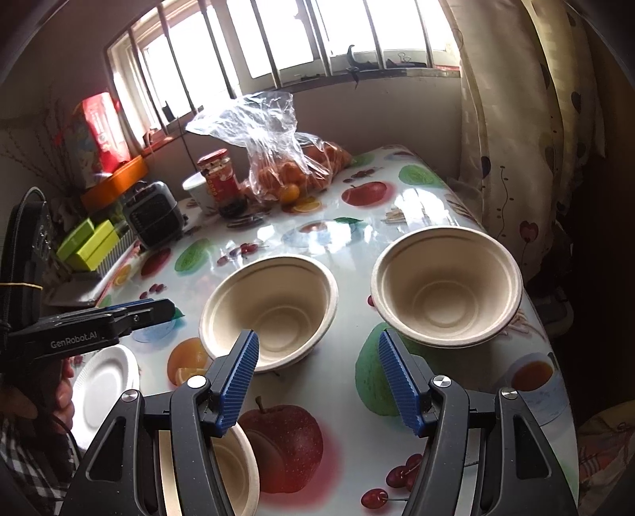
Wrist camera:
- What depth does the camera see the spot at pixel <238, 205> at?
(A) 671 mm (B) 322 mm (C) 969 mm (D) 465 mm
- D
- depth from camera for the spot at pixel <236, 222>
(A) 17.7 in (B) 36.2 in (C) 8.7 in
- A
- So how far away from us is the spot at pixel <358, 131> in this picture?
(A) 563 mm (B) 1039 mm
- A
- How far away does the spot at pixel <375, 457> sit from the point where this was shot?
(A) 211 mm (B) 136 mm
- B
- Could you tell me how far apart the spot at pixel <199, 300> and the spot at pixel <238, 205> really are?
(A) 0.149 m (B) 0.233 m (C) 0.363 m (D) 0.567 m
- B
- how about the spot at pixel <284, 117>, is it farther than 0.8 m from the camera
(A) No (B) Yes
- A
